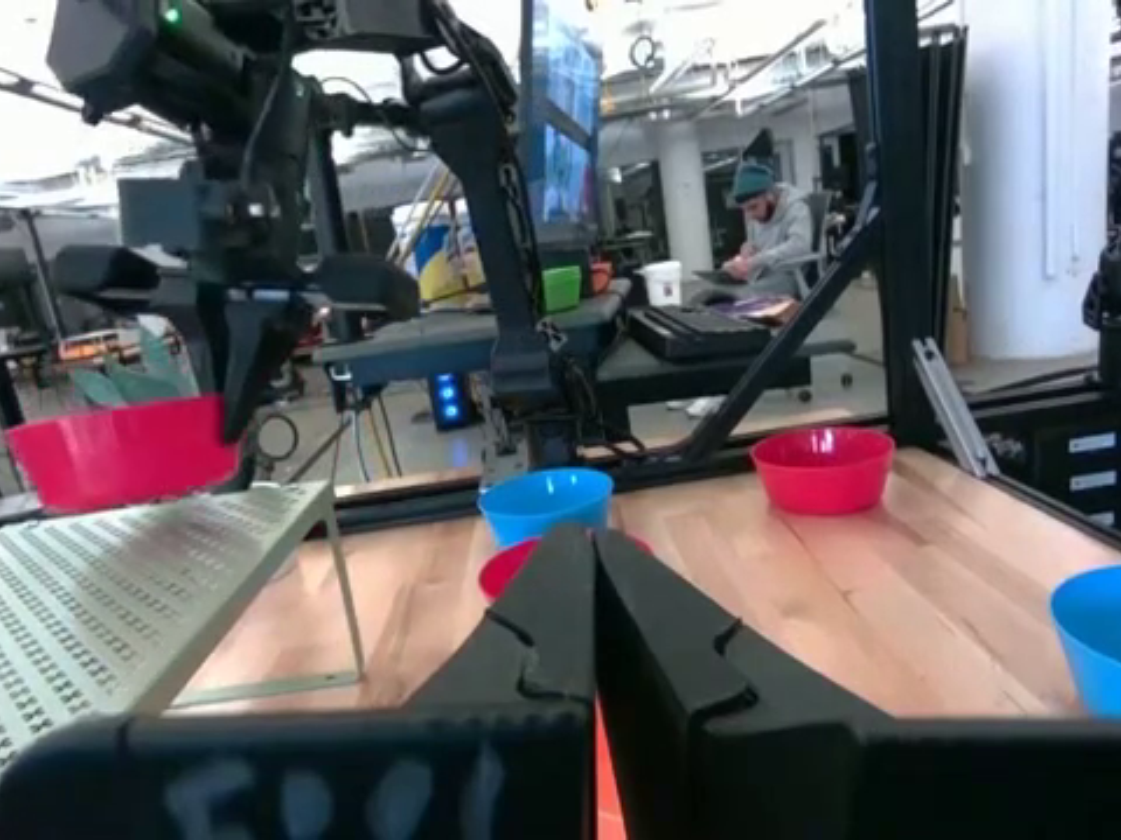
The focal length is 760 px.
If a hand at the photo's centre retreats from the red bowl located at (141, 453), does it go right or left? right
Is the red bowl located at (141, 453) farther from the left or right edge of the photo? right
